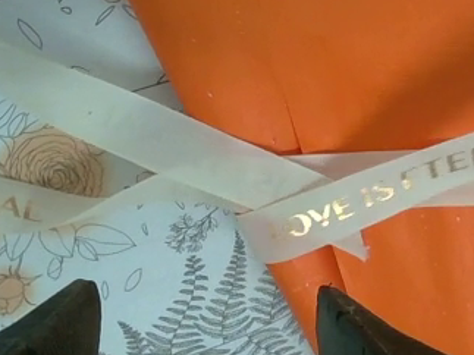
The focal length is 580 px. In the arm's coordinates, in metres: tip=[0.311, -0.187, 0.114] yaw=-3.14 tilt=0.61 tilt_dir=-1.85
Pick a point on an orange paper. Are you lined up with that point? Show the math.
Orange paper: at (339, 9)
Spot straight below the gripper: (162, 198)
Gap right in the picture ≈ 0.060 m
Gap up in the picture ≈ 0.075 m
Picture right, in the arm's axes = (cos(yaw), sin(yaw)) = (cos(-3.14), sin(-3.14)) = (-1.000, -0.002)
Picture up, in the arm's axes = (-sin(yaw), cos(yaw)) = (0.002, -1.000)
Move = gap right · picture right + gap up · picture up = 0.060 · (-1.000, -0.002) + 0.075 · (0.002, -1.000) = (-0.060, -0.075) m
Target = tip + move = (0.311, -0.187) + (-0.060, -0.075) = (0.251, -0.262) m
Length of the move = √((-0.060)² + (-0.075)²) = 0.096 m
Lined up (within 0.02 m)? 0.096 ≥ 0.02, so no
